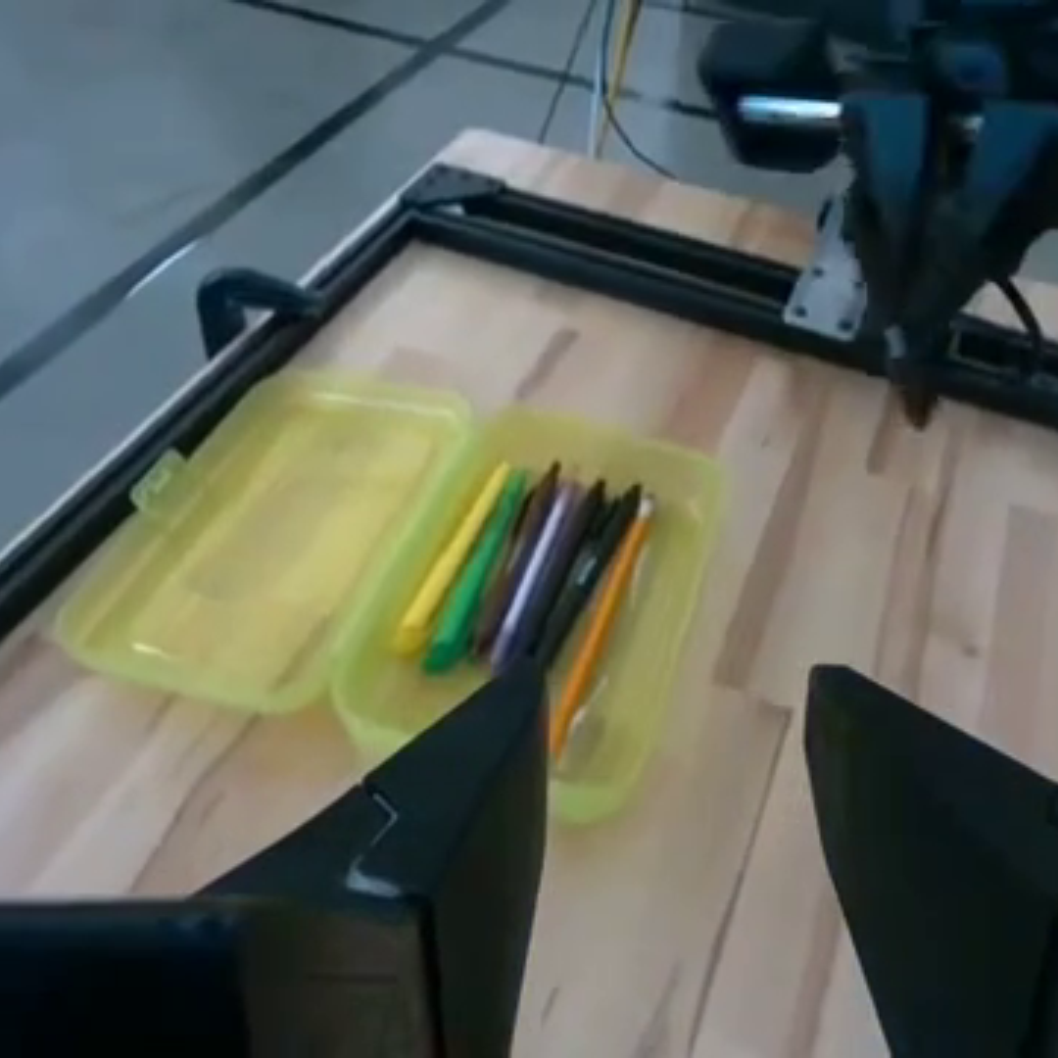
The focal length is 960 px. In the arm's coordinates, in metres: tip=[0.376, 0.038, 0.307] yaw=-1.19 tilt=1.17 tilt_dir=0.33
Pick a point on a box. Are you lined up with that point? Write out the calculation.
Box: pixel (401, 586)
Going straight down, the gripper lands: below the picture
Offset right in the picture ≈ -0.079 m
Offset up in the picture ≈ 0.266 m
Picture right, in the arm's axes = (cos(yaw), sin(yaw)) = (cos(-1.19), sin(-1.19)) = (0.372, -0.928)
Picture up, in the arm's axes = (-sin(yaw), cos(yaw)) = (0.928, 0.372)
Move = offset right * picture right + offset up * picture up = -0.079 * (0.372, -0.928) + 0.266 * (0.928, 0.372) = (0.217, 0.172) m
Target = tip + move = (0.376, 0.038) + (0.217, 0.172) = (0.593, 0.210) m
Length of the move = sqrt(0.217^2 + 0.172^2) = 0.277 m
Lined up (within 0.02 m)? 0.277 >= 0.02, so no
